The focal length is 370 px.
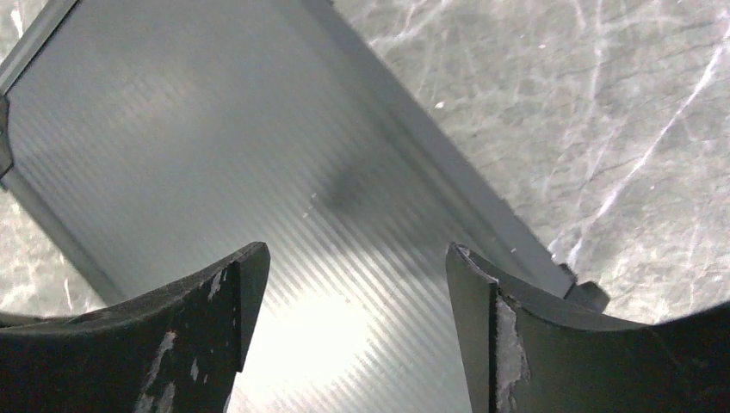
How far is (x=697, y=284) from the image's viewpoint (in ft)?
0.812

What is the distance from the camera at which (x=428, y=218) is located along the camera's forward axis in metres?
0.173

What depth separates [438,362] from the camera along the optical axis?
0.180m

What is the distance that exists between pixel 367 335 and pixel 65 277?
30.3 cm

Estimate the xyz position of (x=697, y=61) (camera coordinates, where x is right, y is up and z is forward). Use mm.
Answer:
(205, 90, 232)

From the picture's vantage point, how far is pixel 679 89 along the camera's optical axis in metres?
0.236

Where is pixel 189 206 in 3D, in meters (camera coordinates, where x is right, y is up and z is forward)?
(-0.093, -0.001, 0.191)

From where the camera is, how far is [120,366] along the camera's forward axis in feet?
0.209

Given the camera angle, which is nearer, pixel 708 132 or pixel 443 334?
pixel 443 334

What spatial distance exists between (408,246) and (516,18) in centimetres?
17.7

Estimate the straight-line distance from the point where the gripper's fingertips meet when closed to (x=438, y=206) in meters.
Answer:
0.046

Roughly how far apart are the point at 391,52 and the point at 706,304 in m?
0.273

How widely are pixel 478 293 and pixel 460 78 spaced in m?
0.189

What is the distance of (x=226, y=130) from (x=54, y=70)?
101 mm

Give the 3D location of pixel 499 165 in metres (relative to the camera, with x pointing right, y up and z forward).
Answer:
(0.088, 0.027, 0.258)

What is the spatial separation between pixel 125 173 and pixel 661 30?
32.8cm

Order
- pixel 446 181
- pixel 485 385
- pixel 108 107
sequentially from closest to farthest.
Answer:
pixel 485 385 < pixel 446 181 < pixel 108 107

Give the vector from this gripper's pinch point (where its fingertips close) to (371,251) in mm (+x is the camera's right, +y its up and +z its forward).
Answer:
(6, -4, 29)

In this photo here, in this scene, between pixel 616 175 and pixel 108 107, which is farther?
pixel 616 175

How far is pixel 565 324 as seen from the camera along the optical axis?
6.6 cm

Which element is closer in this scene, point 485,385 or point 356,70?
point 485,385

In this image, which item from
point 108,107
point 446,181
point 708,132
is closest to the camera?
point 446,181

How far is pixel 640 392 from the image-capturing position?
0.160 ft

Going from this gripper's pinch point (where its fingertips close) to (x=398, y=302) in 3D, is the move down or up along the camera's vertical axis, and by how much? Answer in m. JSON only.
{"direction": "down", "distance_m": 0.028}

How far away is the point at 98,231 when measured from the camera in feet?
0.660

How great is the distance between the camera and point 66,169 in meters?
0.200

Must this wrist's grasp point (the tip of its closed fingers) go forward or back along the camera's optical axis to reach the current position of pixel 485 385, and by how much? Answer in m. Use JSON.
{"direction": "back", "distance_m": 0.048}
